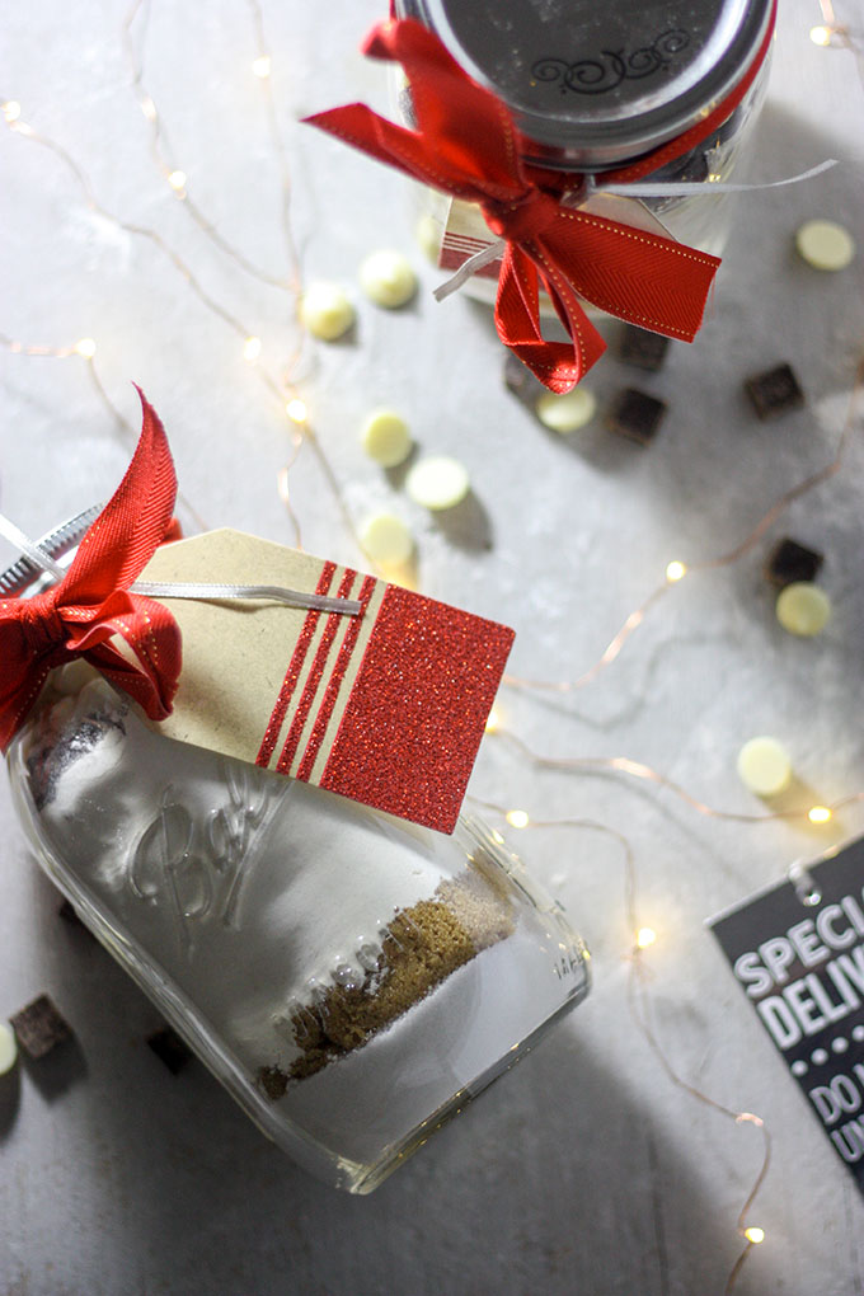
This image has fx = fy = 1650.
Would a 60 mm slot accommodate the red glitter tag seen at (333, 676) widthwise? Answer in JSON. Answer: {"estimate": true}
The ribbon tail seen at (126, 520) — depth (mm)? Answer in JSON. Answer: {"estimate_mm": 347}
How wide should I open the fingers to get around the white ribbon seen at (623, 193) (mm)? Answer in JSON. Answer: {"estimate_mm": 3}
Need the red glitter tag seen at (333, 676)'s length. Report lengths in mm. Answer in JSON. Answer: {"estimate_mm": 82}
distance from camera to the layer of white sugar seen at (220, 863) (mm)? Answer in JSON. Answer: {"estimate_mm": 357}
